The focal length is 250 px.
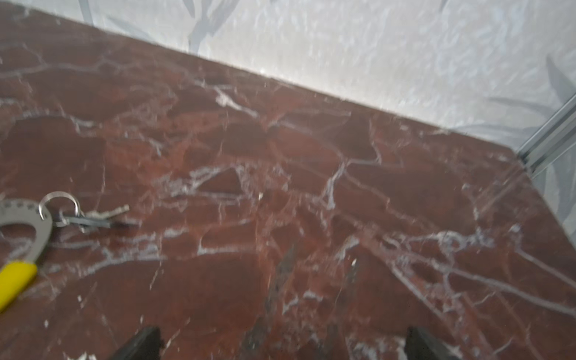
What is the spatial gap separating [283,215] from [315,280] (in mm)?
63

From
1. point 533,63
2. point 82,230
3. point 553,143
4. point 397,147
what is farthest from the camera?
point 553,143

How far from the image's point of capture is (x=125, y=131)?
266 millimetres

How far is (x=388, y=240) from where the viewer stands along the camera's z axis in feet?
0.775

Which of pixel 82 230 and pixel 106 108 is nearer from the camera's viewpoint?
pixel 82 230

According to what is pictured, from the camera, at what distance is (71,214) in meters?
0.190

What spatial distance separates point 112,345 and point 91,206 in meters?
0.109

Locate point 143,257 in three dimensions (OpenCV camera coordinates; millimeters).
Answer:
(-108, 55, 179)

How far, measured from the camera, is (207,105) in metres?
0.328

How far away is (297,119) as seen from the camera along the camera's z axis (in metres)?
0.347

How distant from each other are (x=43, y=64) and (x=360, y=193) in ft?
1.407

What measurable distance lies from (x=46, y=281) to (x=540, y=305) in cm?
39.2

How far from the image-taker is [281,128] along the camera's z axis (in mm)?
325

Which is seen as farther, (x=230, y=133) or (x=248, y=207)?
(x=230, y=133)

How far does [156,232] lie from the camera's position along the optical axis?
19.5 centimetres

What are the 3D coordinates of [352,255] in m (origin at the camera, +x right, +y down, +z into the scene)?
(0.056, 0.063, 0.217)

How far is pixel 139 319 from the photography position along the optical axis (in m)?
0.152

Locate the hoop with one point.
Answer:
[74, 200]
